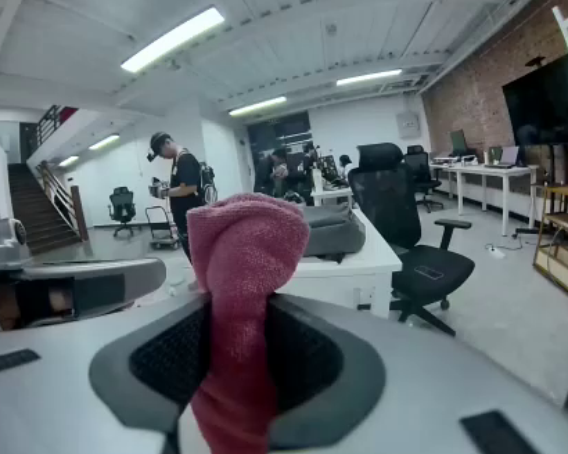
checking depth order, the dark pink cloth seen at 243,249 or pixel 64,157 nearer the camera?

The dark pink cloth seen at 243,249.

Can you measure the dark pink cloth seen at 243,249 to pixel 119,137?

574 cm.

From where this photo was taken, how far away is pixel 119,137?

376 cm.

Is it more than 12 cm from the camera to pixel 212,256? (yes/no)

No.

